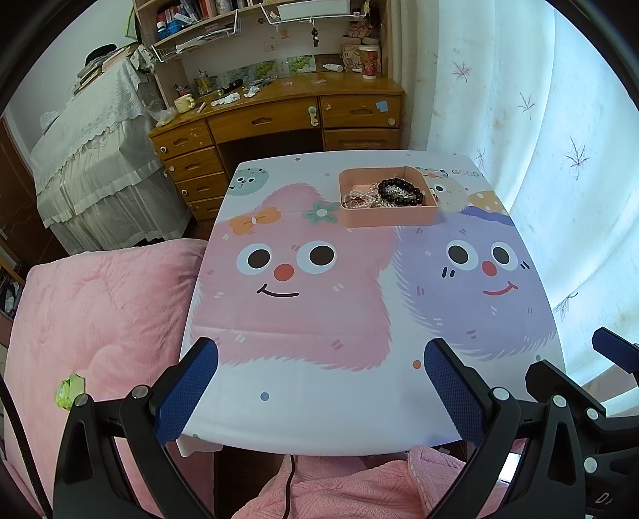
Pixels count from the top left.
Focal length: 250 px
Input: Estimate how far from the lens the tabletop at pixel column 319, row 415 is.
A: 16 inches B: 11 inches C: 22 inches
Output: B
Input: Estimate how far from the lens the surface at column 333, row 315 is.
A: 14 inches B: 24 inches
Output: A
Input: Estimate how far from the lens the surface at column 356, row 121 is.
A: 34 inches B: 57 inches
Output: A
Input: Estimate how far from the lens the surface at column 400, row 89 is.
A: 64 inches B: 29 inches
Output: B
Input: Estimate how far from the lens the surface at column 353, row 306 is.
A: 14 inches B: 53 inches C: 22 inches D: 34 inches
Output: A
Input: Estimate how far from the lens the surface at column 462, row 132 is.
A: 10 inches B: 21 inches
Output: B
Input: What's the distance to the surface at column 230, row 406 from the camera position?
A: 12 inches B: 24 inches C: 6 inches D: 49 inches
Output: A
